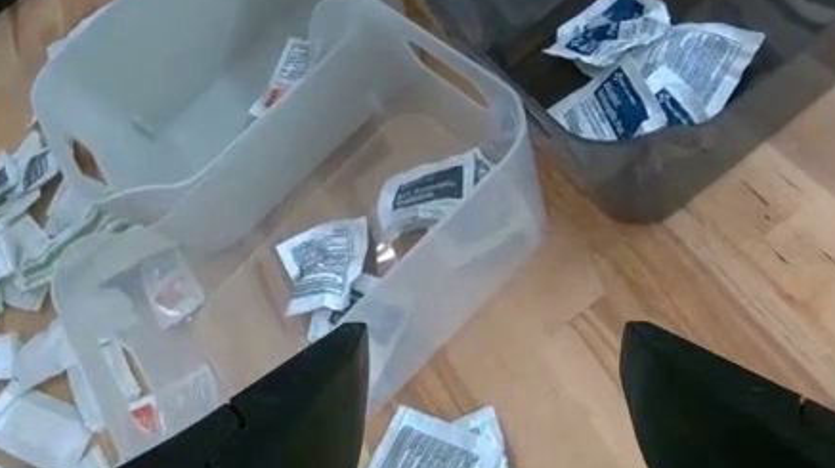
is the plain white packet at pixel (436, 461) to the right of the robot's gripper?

No.

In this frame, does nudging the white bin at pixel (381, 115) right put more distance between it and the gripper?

No.

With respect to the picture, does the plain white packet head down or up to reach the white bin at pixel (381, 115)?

Up.

